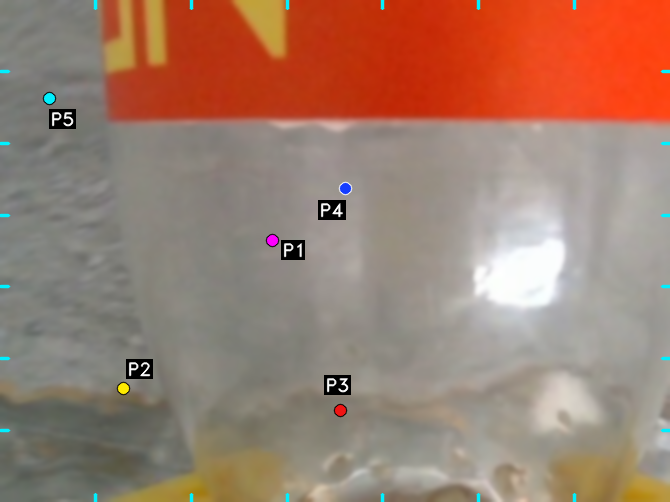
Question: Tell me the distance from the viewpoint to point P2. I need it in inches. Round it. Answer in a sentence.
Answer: I'd say 5 inches.

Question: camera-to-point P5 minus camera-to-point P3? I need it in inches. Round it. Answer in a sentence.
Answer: I'd say 3 inches.

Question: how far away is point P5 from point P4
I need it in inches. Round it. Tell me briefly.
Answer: Somewhere around 4 inches.

